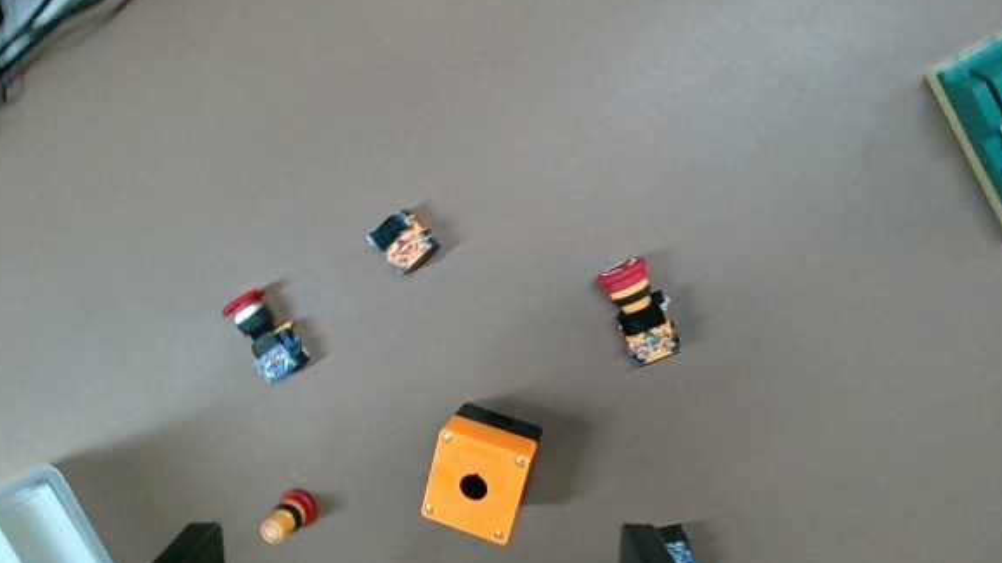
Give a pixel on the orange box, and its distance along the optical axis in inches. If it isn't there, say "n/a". x=482, y=475, 19.9 inches
